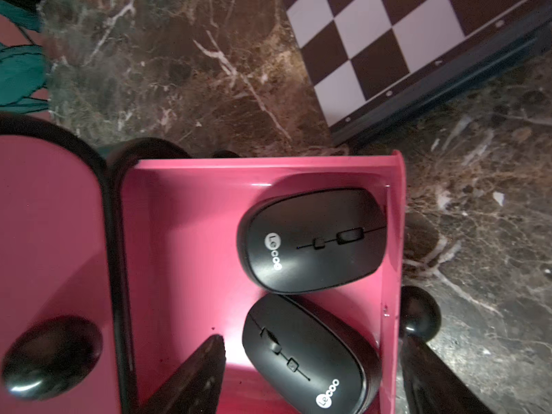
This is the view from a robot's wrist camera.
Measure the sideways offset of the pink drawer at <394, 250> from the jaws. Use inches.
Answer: 1.8 in right
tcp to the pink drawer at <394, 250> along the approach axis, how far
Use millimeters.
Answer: 43 mm
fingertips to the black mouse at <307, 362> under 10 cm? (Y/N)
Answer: Y
